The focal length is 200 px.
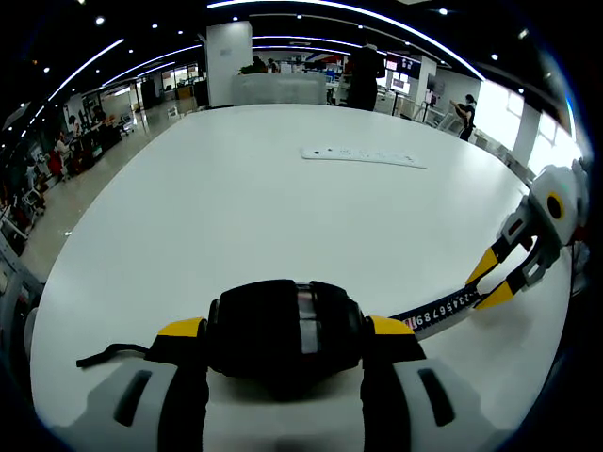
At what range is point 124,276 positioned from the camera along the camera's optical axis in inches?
6.27

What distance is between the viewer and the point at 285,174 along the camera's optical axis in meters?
0.30

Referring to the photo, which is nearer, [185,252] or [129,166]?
[185,252]

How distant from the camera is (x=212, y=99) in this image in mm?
3766

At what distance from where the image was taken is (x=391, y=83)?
9.362 feet

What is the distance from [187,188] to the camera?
0.897 ft

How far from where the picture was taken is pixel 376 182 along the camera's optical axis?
301mm

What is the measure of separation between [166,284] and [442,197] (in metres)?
0.45

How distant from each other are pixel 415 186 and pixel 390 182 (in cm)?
5.6

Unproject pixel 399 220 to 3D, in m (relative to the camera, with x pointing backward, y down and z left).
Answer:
(-0.236, -0.011, -0.145)

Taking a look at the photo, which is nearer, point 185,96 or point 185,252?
point 185,252

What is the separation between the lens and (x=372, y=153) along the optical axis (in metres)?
0.39

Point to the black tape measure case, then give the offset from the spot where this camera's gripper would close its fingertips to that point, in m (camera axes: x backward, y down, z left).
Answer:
(284, 353), offset (0.048, -0.009, 0.006)

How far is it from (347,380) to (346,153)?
1.269 feet

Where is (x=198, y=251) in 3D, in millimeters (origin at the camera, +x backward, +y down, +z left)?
(-192, 24, 98)

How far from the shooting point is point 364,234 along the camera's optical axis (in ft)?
0.71

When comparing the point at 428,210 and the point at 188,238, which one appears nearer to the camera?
the point at 188,238

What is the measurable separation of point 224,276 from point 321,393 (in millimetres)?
132
